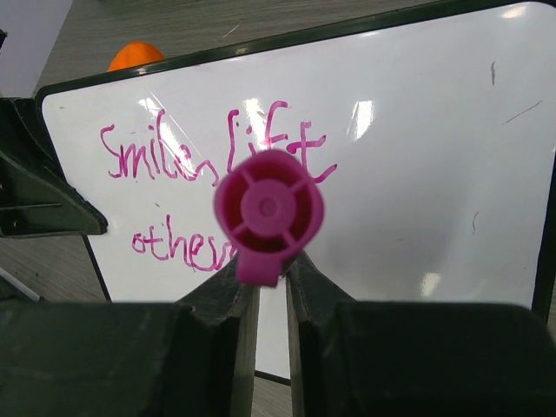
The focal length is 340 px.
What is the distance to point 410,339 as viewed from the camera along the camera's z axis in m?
0.032

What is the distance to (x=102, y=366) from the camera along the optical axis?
0.030m

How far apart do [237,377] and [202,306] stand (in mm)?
17

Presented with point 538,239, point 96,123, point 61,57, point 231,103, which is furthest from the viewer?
point 61,57

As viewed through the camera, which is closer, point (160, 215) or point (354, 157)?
point (354, 157)

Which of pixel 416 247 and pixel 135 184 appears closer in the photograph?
pixel 416 247

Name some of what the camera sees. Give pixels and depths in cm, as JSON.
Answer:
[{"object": "magenta marker", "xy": [267, 214], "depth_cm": 7.0}]

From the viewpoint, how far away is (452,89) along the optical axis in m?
0.126

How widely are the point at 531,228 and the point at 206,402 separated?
0.454ft

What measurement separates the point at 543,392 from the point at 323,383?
3.1cm

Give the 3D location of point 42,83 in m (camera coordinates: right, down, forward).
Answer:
(-0.415, -0.218, 0.588)

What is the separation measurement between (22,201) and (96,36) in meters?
0.406

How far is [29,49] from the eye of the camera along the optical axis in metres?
0.608

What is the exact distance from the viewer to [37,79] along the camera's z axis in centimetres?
61.1

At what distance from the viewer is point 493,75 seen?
4.71 inches

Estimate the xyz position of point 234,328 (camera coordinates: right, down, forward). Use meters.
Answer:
(-0.008, 0.023, 0.064)

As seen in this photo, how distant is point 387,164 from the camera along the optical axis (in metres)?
0.147

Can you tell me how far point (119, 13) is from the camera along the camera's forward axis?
52.1 centimetres
